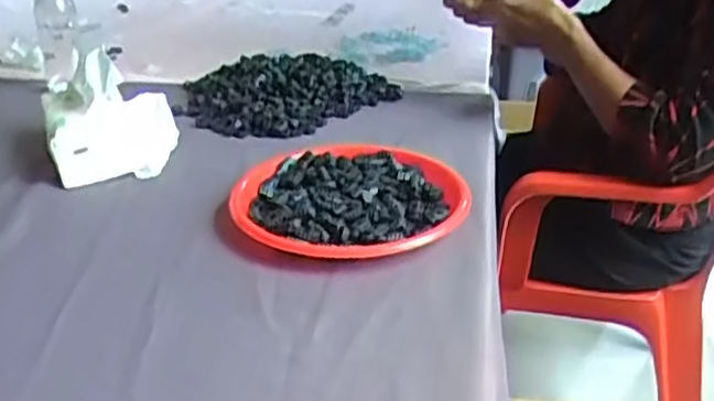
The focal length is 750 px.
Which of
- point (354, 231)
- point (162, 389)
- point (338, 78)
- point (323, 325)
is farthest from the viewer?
point (338, 78)

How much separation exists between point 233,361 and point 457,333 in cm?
17.1

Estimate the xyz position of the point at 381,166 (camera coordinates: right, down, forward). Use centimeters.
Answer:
(2.6, -3.5, 78.4)

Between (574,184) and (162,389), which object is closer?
(162,389)

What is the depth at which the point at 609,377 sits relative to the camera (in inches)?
56.51

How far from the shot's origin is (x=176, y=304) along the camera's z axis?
597mm

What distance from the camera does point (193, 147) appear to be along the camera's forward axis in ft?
2.903

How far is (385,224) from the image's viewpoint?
0.689m

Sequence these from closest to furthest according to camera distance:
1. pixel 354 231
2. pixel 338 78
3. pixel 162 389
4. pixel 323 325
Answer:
pixel 162 389 → pixel 323 325 → pixel 354 231 → pixel 338 78

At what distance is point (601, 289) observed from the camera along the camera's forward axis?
99.1 centimetres

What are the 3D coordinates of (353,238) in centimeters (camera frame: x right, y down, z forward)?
(-0.4, 3.5, 67.8)

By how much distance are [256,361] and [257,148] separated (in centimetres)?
38.9

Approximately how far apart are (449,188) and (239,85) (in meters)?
0.397

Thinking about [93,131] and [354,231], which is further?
[93,131]

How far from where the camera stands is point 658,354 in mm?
1015

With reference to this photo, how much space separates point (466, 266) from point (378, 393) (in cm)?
18.7

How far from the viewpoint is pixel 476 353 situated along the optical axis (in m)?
0.551

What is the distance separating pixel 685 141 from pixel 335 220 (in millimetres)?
394

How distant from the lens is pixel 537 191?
86.3cm

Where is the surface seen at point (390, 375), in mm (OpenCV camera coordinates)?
(24, 125, 535)

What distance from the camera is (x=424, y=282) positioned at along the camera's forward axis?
0.628 m

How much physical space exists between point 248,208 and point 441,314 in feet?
0.721

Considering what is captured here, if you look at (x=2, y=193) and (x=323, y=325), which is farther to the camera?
(x=2, y=193)
